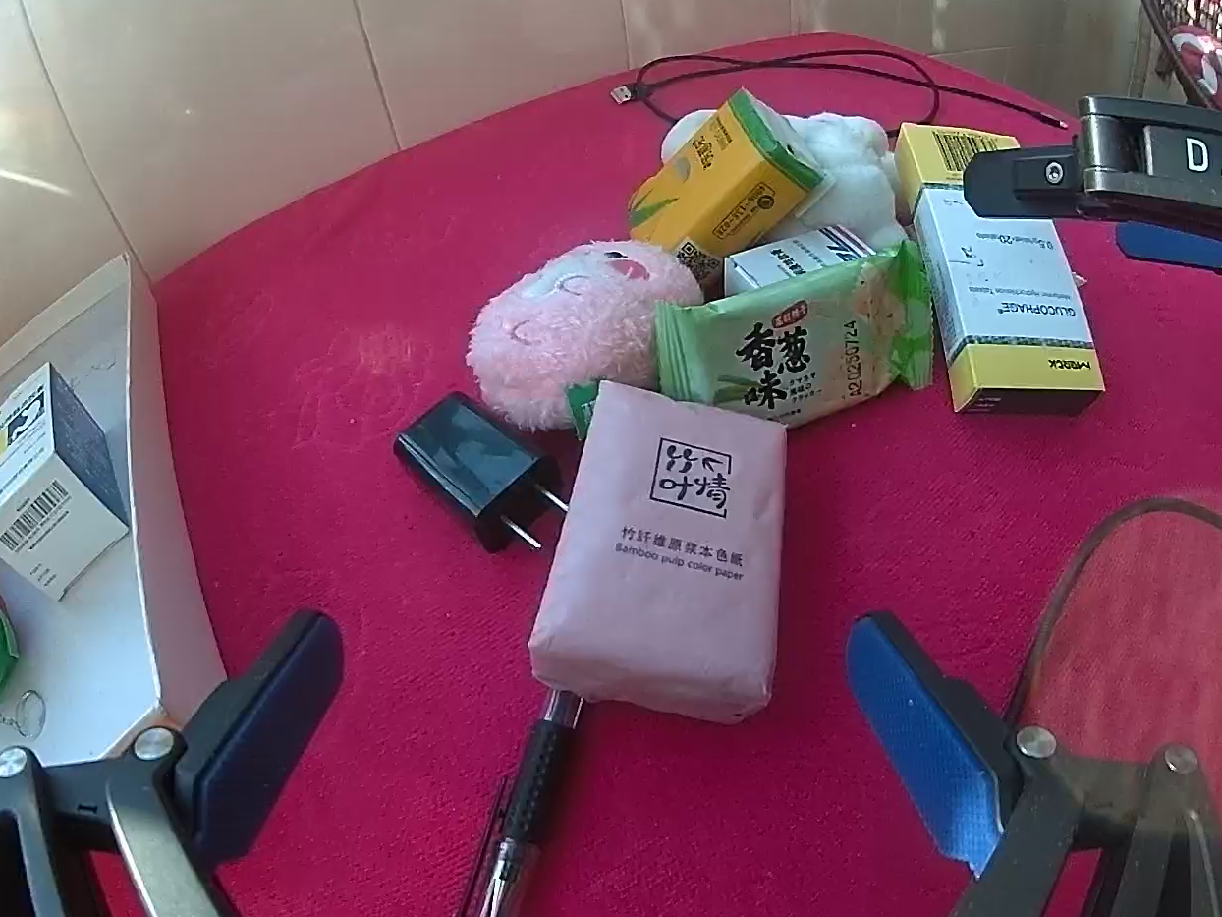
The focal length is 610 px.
Q1. Would the camera flash's light be stronger by the time it reached the black wall charger located at 477,471 than at the black pen located at 518,831?
A1. No

Q2. For a narrow frame that holds only half the photo, right or left, which half should go in so the part of the white cardboard tray located at 142,458 is included?
A2. Left

Q3. Suppose the white cardboard tray located at 142,458 moved straight down the image without any sideways drift. Would it end up in the left half of the frame?
A3. Yes

